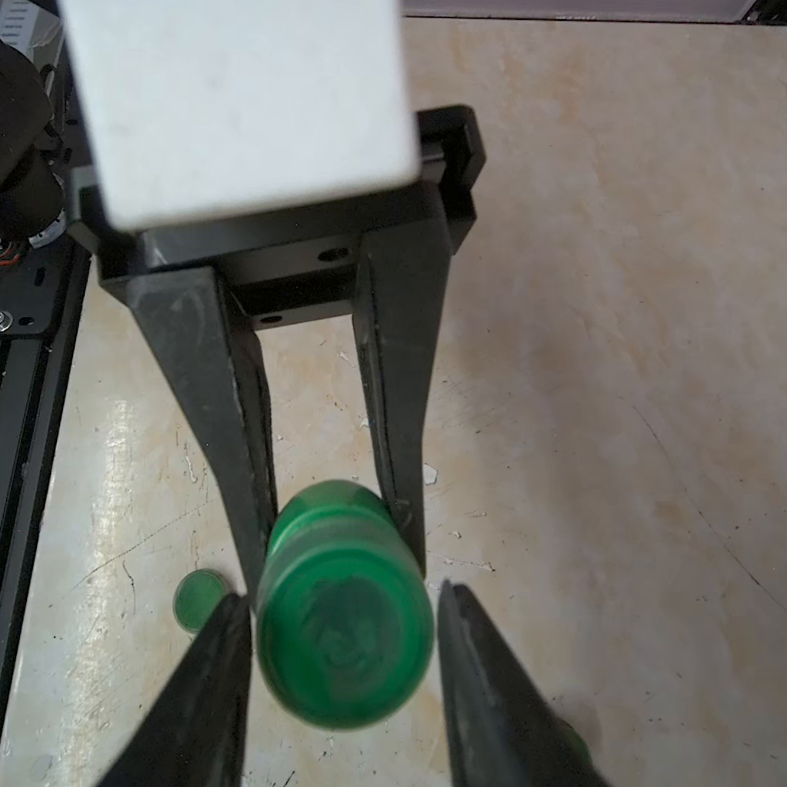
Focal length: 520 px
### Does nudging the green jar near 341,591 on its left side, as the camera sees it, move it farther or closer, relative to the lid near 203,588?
farther

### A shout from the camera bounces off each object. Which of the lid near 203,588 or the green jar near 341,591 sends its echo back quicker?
the green jar

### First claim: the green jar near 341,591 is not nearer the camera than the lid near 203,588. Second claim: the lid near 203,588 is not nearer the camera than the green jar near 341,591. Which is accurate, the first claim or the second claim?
the second claim

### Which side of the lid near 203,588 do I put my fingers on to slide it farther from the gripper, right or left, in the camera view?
right

